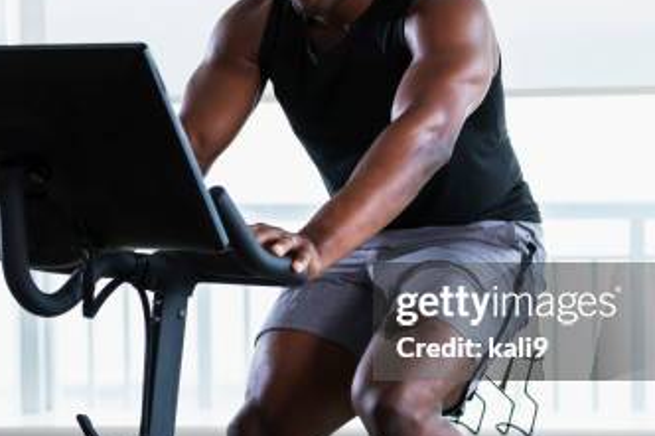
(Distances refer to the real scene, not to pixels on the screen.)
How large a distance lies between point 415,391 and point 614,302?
146 cm

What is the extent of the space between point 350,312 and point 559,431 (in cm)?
119

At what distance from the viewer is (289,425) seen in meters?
2.57

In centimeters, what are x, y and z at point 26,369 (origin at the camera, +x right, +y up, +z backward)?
(-73, -37, -390)

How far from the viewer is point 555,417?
12.6 feet

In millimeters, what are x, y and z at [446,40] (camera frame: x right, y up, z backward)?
(175, 260, -2375)

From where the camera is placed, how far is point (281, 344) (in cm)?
263

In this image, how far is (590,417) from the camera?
3.85 metres

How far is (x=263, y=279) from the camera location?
1812 millimetres

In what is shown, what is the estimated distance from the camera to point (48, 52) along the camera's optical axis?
1.68 metres

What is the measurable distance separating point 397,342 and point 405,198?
1.22 ft

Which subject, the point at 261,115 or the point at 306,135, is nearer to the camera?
the point at 306,135

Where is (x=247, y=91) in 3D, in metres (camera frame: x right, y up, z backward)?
(-0.13, 0.21, -2.67)

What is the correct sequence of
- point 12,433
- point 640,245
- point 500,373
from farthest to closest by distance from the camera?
point 640,245 > point 12,433 > point 500,373

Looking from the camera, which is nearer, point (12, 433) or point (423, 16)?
point (423, 16)

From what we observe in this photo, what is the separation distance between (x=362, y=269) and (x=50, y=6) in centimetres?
153

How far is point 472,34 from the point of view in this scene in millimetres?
2392

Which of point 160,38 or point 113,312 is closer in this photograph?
point 160,38

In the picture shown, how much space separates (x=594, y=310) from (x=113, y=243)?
2.06m

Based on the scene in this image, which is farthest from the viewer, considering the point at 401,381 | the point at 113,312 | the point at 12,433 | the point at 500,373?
the point at 113,312

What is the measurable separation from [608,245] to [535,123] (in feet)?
3.16

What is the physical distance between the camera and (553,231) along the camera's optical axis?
9.59 m

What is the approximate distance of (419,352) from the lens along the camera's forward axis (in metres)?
2.44
